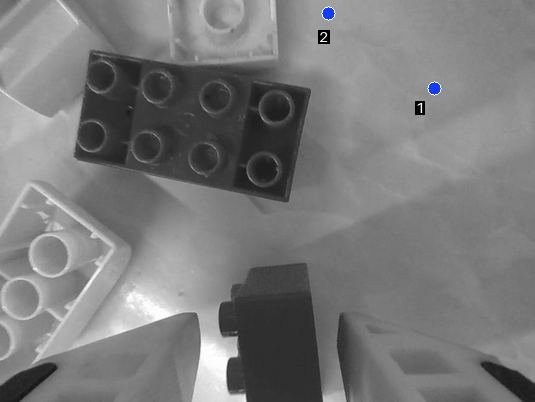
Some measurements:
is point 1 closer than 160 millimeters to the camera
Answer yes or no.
yes
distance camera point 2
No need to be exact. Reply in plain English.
The distance between the lens and point 2 is 105 millimeters.
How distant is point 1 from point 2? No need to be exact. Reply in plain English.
The straight-line distance between point 2 and point 1 is 41 millimeters.
